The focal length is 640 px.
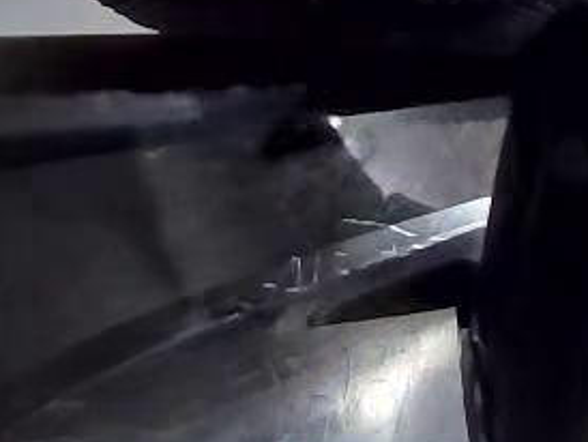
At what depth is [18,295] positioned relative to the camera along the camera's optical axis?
0.08 m

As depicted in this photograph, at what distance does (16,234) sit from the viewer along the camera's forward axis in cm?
7.5

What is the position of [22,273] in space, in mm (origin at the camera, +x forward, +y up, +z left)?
(77, -6, 31)

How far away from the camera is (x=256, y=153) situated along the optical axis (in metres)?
0.08

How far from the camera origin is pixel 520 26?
6.8 centimetres

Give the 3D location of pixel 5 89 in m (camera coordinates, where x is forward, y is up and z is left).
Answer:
(0.067, 0.013, 0.029)

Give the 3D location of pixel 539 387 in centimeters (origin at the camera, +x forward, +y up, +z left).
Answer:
(7.2, -1.9, -2.8)

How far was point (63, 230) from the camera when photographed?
7.6 centimetres

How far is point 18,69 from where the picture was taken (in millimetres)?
69

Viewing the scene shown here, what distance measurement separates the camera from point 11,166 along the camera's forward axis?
70mm

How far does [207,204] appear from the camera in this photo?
0.08 metres

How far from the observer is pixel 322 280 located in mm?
92
